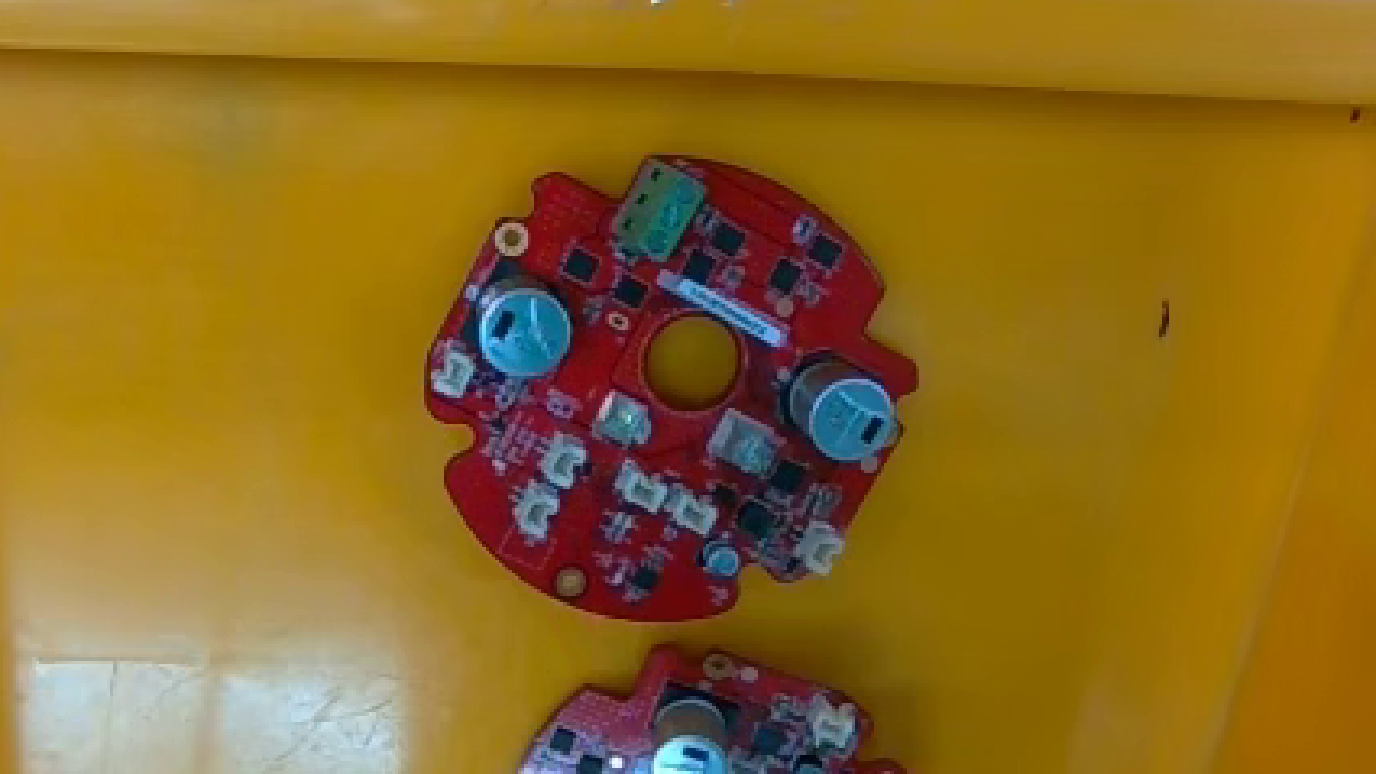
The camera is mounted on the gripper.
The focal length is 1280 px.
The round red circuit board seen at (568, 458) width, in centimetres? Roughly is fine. approx. 9 centimetres
